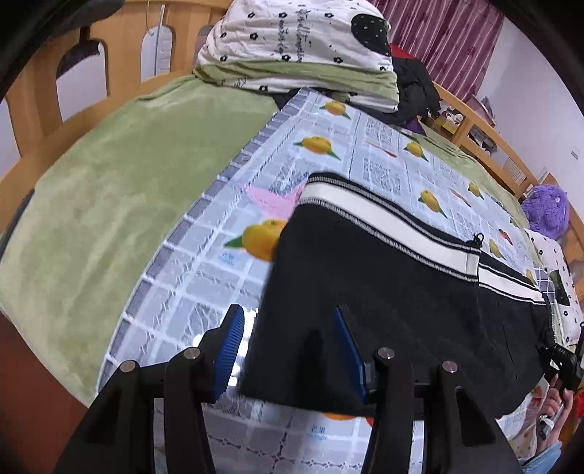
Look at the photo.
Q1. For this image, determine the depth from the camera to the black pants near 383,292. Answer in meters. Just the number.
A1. 0.200

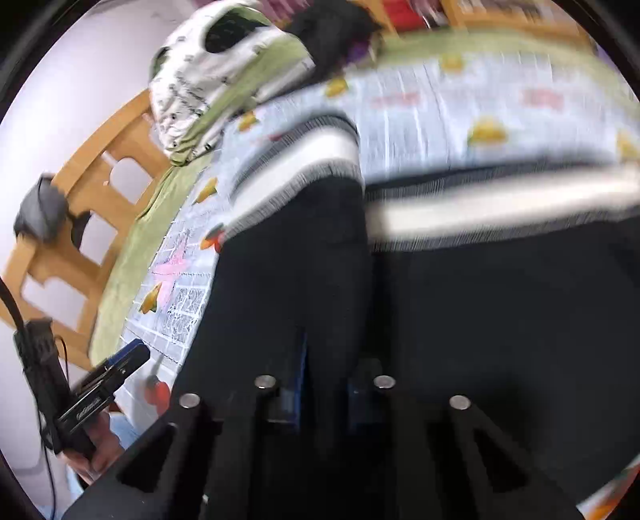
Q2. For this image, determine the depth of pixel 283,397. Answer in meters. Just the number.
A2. 0.076

